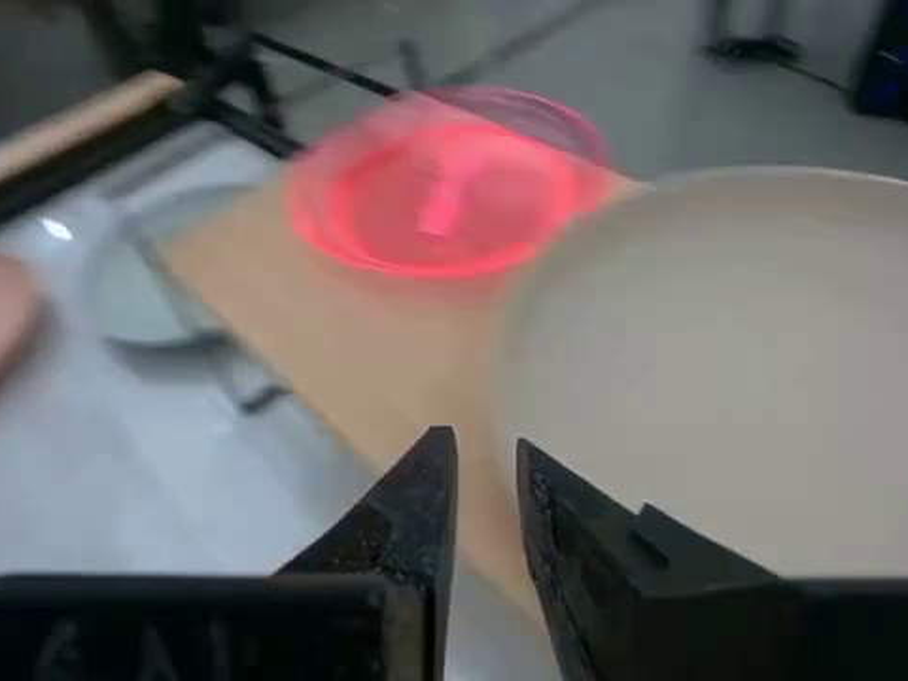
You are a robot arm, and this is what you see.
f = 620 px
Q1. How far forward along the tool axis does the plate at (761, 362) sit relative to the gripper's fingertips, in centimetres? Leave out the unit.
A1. 11

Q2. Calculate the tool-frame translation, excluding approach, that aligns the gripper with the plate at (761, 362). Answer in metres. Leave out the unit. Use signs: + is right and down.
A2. 0.12, 0.03

